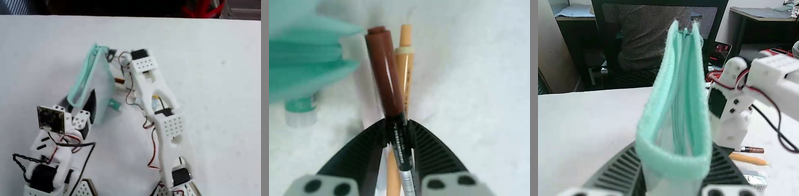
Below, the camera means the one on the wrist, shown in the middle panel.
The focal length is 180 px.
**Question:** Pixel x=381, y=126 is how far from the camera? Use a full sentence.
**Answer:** Measured from the camera, pixel x=381, y=126 is 12.1 cm away.

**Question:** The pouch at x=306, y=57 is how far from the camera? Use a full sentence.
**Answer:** Measured from the camera, the pouch at x=306, y=57 is 12.9 cm away.

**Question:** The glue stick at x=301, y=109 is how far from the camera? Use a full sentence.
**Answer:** Measured from the camera, the glue stick at x=301, y=109 is 14.6 cm away.

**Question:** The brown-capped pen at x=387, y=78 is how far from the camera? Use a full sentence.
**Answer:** Measured from the camera, the brown-capped pen at x=387, y=78 is 10.8 cm away.

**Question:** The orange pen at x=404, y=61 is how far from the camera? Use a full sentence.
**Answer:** Measured from the camera, the orange pen at x=404, y=61 is 12.4 cm away.

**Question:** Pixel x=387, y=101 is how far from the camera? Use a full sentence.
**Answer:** Measured from the camera, pixel x=387, y=101 is 11.6 cm away.

